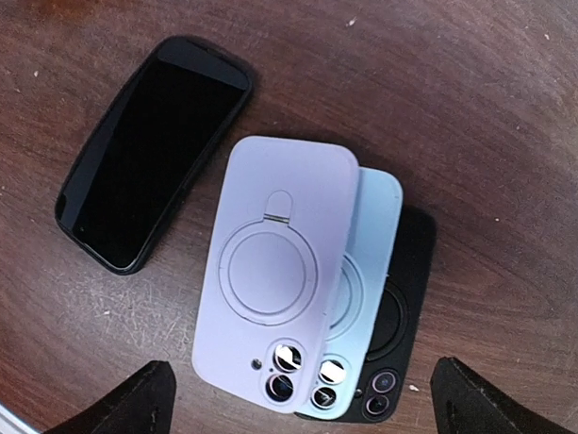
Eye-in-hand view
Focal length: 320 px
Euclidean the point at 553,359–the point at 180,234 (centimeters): 34.6
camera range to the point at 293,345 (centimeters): 16.0
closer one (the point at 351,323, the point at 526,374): point at 351,323
